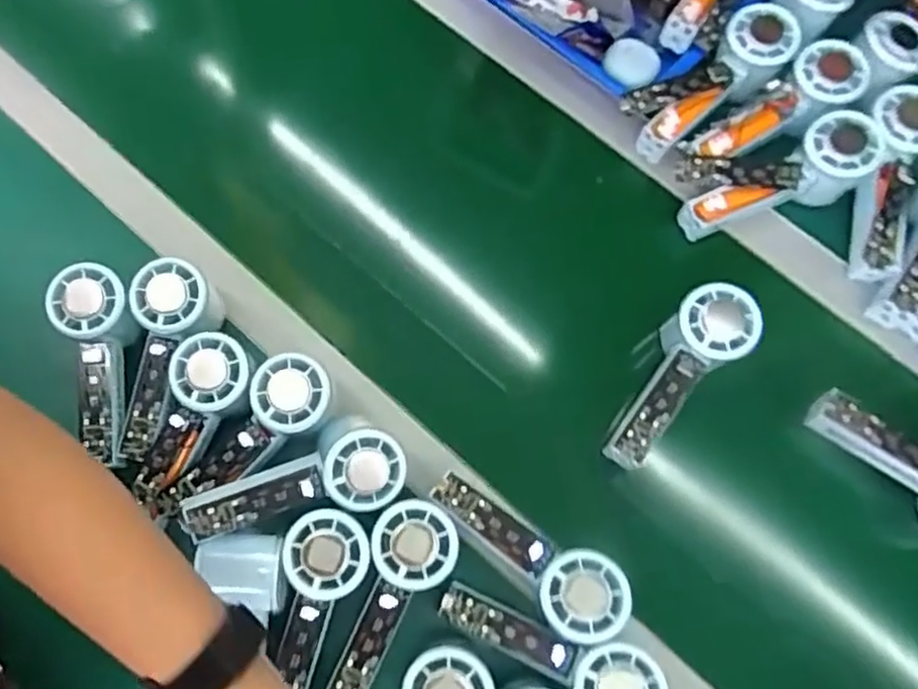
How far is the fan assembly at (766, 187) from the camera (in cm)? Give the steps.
Opposite edges: (686, 238), (879, 129)
Actual size ≈ 18.6 cm
Size in the image = √((879 − 686)² + (238 − 129)²) = 222 px
Focal length ≈ 670 px
Depth = focal length × actual size / size in the image = 670 × 18.6 / 222 = 56.1 cm
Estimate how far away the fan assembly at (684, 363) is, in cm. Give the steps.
Opposite edges: (753, 296), (602, 452)
Actual size ≈ 16.5 cm
Size in the image = √((753 − 602)² + (452 − 296)²) = 217 px
Depth = focal length × actual size / size in the image = 670 × 16.5 / 217 = 50.9 cm
